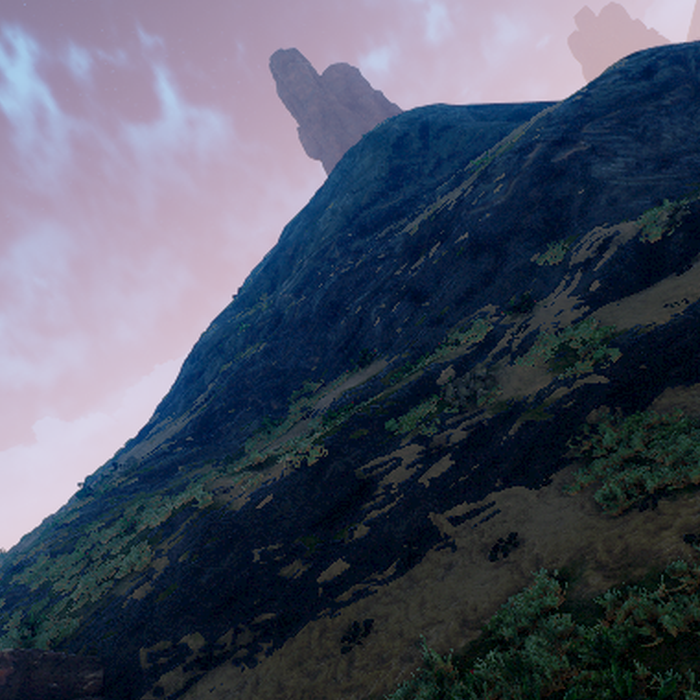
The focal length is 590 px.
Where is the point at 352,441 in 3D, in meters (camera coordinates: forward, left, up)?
(15.12, -0.06, -2.40)

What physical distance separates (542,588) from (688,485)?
2307mm

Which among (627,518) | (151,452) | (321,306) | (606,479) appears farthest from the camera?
(321,306)

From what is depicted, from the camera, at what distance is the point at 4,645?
15364 mm

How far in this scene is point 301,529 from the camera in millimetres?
12836

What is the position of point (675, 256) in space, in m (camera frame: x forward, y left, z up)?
(14.78, -7.87, 2.19)

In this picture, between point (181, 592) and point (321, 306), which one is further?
point (321, 306)

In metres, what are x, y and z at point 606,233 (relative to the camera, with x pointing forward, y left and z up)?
(17.11, -7.19, 3.21)

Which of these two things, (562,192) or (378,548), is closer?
(378,548)

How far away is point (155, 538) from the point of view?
52.8 ft

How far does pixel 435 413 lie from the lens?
14.4 metres

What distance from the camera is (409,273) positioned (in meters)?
25.0

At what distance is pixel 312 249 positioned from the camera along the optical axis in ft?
127

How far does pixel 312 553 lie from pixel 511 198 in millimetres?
15741

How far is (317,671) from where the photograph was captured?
28.7ft

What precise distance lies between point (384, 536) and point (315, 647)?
102 inches

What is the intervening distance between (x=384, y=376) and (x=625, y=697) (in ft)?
50.3

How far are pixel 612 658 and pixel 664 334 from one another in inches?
337

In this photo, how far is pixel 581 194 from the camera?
20.5m

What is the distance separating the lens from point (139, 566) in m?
14.6

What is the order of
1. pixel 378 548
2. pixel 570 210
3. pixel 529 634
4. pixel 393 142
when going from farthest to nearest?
1. pixel 393 142
2. pixel 570 210
3. pixel 378 548
4. pixel 529 634

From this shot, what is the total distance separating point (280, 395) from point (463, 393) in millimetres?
13021

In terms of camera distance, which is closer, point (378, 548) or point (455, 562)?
point (455, 562)
